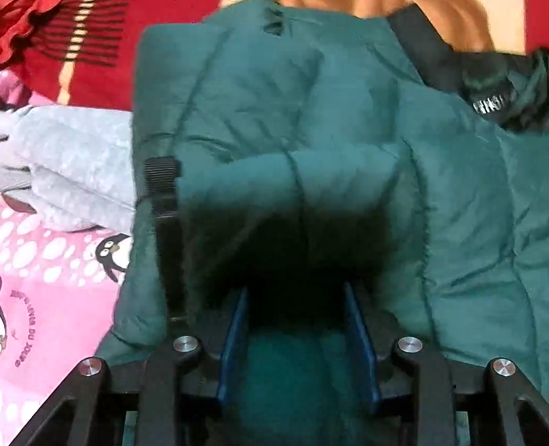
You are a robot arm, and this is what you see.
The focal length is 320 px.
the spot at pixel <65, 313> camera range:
6 inches
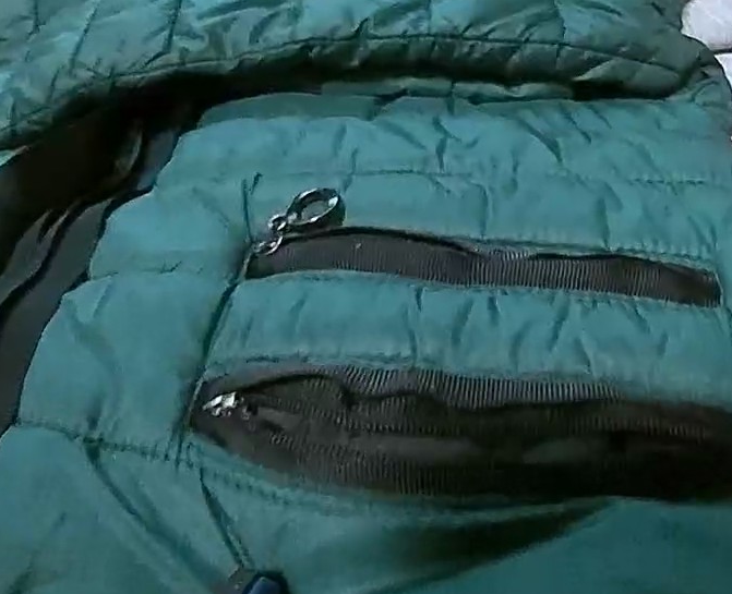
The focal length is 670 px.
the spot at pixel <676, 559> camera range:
4 inches
